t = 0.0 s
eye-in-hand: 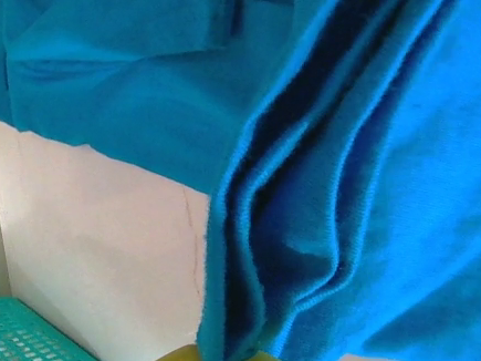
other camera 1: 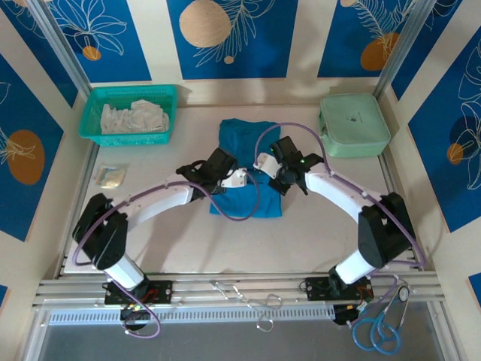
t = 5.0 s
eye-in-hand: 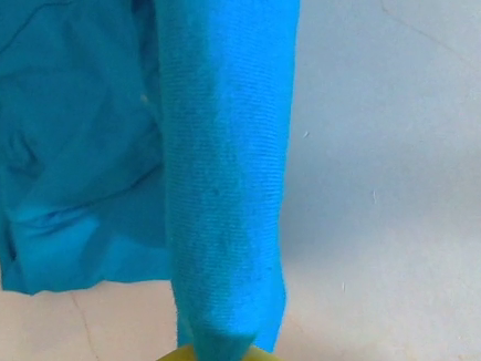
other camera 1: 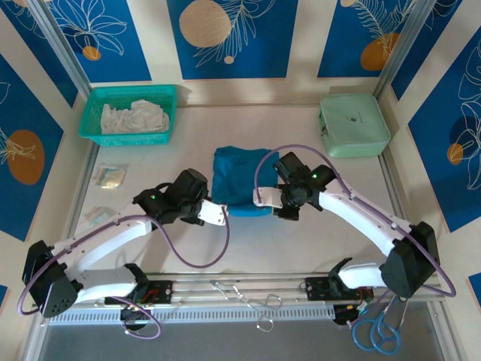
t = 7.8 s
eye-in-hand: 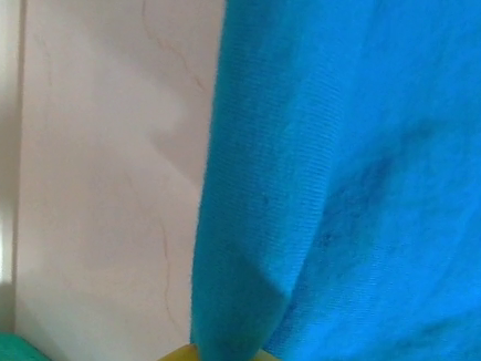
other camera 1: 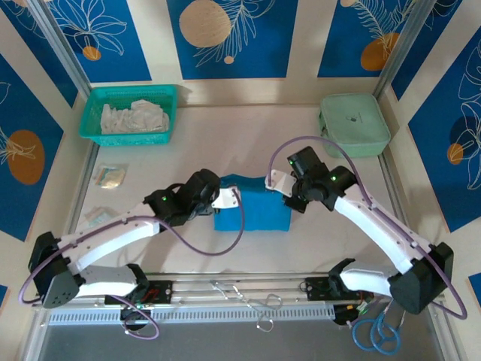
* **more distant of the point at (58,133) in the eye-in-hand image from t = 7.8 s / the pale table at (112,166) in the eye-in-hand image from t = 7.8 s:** point at (58,133) in the eye-in-hand image from t = 7.8 s
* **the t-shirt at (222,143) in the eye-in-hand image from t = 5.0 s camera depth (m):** 0.073
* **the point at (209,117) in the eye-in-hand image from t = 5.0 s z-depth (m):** 0.073
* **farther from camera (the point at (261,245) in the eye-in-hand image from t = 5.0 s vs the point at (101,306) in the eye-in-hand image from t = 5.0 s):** point at (101,306) in the eye-in-hand image from t = 5.0 s
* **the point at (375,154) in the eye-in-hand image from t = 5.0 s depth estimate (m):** 0.207
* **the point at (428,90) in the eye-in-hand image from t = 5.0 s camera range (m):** 0.193
